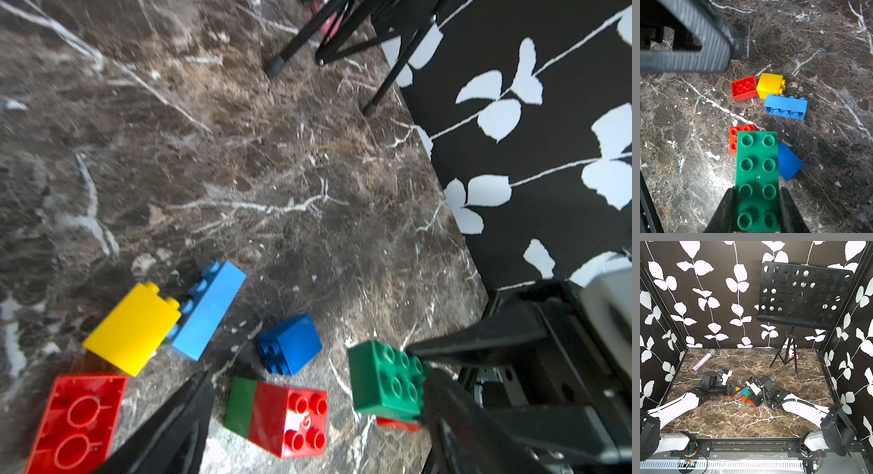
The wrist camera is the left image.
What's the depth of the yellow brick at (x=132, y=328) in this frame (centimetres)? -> 15.5 cm
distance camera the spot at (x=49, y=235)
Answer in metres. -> 0.164 m
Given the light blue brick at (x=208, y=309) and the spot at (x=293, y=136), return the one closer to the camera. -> the light blue brick at (x=208, y=309)
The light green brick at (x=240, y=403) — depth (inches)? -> 7.7 in
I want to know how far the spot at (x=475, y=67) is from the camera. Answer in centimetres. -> 57.7 cm
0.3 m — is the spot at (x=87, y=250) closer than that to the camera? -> yes
